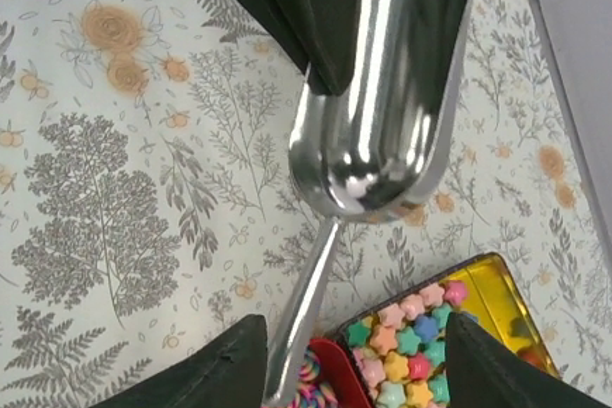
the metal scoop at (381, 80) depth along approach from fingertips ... 8.5 centimetres.
